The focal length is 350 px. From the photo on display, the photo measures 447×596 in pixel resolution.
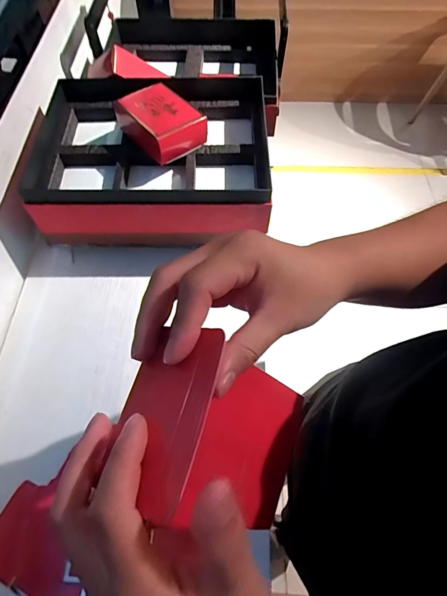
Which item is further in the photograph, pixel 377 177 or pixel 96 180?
pixel 377 177

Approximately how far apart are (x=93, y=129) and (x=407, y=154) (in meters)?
1.94

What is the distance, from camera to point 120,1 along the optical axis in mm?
1029

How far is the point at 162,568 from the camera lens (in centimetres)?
14.5

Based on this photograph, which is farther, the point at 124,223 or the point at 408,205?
the point at 408,205

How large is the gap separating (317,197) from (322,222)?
19.2 centimetres

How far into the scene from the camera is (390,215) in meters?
2.14

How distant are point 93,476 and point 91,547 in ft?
0.10

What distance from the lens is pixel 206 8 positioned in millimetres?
1619

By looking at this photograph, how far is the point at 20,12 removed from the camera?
755 millimetres

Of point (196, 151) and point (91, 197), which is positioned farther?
point (196, 151)

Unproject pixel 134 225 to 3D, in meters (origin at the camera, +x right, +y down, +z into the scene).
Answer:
(-0.139, -0.112, 0.546)

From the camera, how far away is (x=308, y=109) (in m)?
2.08

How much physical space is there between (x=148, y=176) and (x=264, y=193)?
20.5 cm

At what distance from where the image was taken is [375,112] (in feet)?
6.82

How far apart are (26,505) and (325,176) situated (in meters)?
1.94

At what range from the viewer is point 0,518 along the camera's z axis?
0.43 metres

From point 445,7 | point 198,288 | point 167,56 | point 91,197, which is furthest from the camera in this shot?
point 445,7

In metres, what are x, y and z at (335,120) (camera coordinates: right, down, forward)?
(0.665, -1.051, 2.084)

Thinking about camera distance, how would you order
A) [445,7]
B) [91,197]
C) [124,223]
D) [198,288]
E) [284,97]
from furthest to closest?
[284,97], [445,7], [124,223], [91,197], [198,288]

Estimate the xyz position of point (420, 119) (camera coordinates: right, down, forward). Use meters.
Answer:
(1.200, -1.088, 2.140)

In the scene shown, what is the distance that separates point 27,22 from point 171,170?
0.57 metres

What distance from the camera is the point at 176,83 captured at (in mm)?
595
